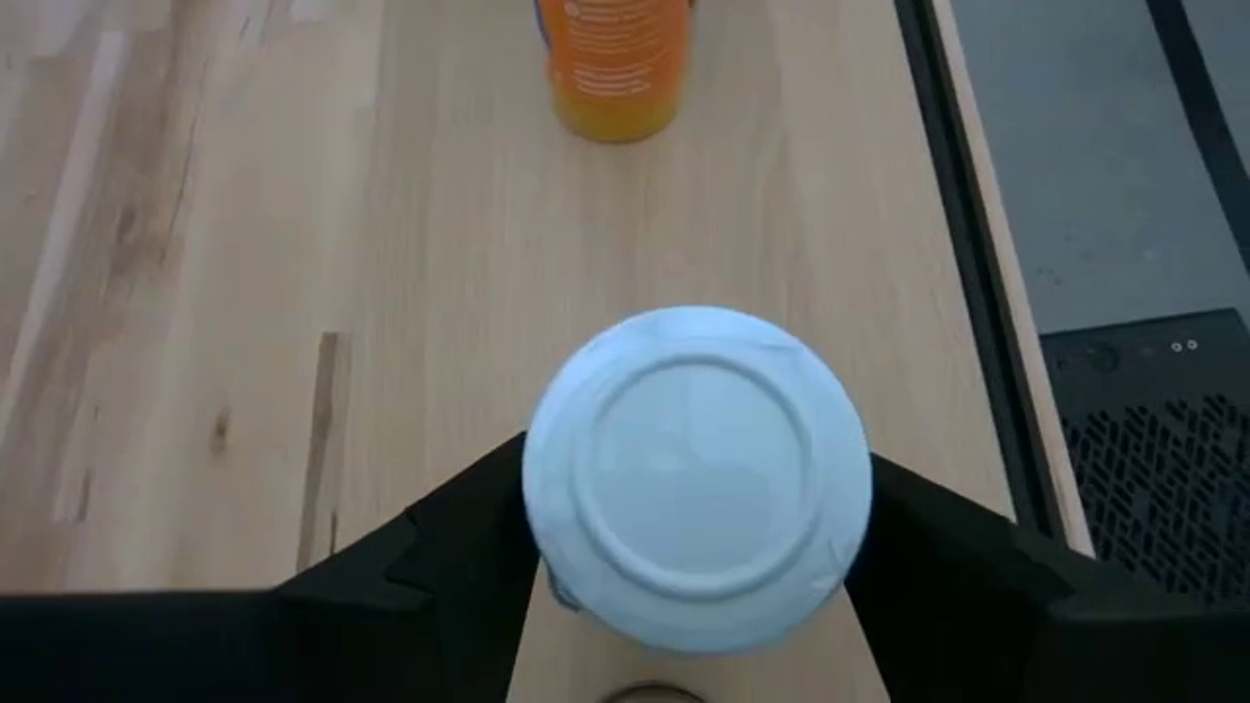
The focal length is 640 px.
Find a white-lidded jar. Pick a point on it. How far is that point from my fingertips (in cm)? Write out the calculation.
Where the fingertips would meet: pixel (689, 464), depth: about 10.9 cm
White-lidded jar: pixel (698, 475), depth: about 8.0 cm
Forward = object depth - fingertip depth = 8.0 - 10.9 = -2.9 cm
Right of the fingertips: about -0.2 cm
Down from the fingertips: about -0.4 cm
Distance = sqrt(forward^2 + right^2 + down^2) = sqrt((-2.9)^2 + (-0.2)^2 + (-0.4)^2) = 2.9 cm
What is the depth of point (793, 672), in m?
0.169
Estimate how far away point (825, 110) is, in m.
0.225
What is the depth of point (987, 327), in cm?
34.1
